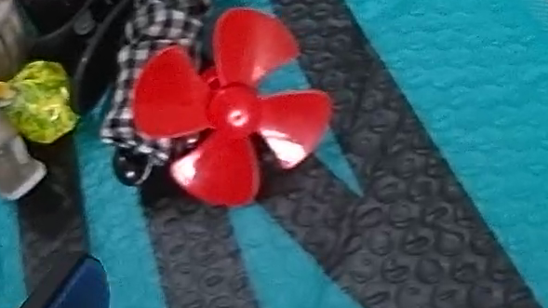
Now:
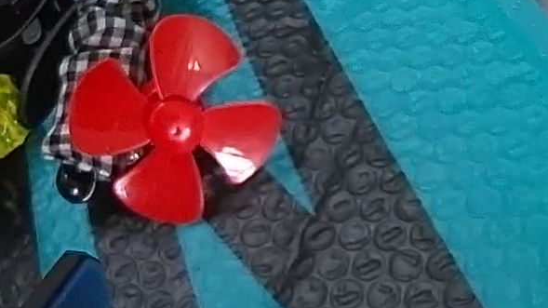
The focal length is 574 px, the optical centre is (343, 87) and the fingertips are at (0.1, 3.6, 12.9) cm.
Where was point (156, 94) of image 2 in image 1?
[216, 82]
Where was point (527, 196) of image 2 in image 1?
out of view
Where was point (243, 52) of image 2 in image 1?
[296, 47]
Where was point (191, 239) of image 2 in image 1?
[243, 219]
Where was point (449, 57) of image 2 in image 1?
[486, 57]
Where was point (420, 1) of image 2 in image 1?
[456, 7]
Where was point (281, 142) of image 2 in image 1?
[329, 131]
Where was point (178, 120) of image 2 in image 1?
[237, 106]
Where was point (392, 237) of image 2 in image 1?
[437, 217]
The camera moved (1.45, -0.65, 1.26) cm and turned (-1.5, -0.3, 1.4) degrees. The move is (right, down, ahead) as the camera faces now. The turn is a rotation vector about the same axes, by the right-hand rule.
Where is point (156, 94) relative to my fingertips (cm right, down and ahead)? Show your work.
In image 1: (216, 82)
Lens distortion: too large to triangulate
Estimated depth ≈ 14.1 cm
Right of the camera ≈ -4.8 cm
Down from the camera ≈ 0.2 cm
From the fingertips = (right, down, depth) − fingertips = (-4.8, 0.2, 14.1) − (0.1, 3.6, 12.9) = (-4.9, -3.4, 1.2) cm
Between the fingers? no
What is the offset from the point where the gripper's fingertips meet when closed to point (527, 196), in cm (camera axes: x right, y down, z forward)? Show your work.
In image 1: out of view, so can't triangulate
Estimated depth ≈ 13.1 cm
Right of the camera ≈ 4.4 cm
Down from the camera ≈ 2.6 cm
From the fingertips = (right, down, depth) − fingertips = (4.4, 2.6, 13.1) − (0.1, 3.6, 12.9) = (4.3, -1.0, 0.2) cm
Between the fingers? maybe
